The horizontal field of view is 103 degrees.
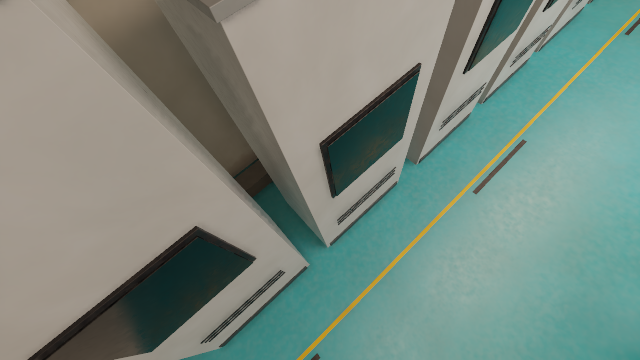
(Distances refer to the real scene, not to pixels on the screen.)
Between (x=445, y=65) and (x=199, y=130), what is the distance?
6.082 feet

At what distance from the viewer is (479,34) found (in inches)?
56.88

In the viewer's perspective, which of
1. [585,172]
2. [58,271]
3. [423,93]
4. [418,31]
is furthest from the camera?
[585,172]

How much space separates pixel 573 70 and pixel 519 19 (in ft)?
6.20

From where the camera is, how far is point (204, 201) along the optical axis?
2.645 feet

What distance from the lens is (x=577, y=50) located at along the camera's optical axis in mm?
2942

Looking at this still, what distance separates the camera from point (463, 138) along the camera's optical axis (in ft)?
8.62

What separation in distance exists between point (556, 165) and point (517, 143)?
0.36m

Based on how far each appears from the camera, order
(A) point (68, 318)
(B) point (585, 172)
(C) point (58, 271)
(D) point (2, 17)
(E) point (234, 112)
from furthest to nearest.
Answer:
(B) point (585, 172) > (E) point (234, 112) > (A) point (68, 318) > (C) point (58, 271) > (D) point (2, 17)

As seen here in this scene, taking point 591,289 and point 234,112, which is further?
point 591,289

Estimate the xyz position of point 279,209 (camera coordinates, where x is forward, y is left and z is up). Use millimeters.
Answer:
(2540, 397, -289)

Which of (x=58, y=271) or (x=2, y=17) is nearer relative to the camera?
(x=2, y=17)

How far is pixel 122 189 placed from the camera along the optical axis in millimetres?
592

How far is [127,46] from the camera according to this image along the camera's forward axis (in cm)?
144.8

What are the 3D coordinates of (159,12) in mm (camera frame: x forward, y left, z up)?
(1446, 897, 936)

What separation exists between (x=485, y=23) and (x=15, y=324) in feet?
7.07

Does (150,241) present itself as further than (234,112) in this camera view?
No

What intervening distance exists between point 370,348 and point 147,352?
147.2 centimetres

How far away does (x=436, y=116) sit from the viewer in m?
1.93

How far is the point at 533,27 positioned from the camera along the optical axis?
2.15 metres

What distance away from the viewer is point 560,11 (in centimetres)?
244.4

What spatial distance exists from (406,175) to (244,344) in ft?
6.67

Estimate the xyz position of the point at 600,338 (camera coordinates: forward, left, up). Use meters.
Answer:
(1.793, -1.943, -1.098)
